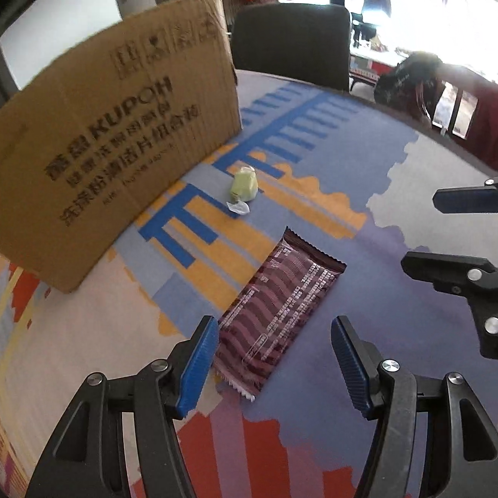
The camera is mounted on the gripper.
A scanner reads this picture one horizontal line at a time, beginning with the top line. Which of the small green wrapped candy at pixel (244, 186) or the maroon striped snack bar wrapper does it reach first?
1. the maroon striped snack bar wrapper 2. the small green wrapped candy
2.
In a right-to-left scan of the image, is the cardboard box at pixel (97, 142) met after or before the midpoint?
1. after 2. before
1.
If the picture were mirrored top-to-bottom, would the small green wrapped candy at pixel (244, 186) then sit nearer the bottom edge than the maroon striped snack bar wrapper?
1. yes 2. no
1.
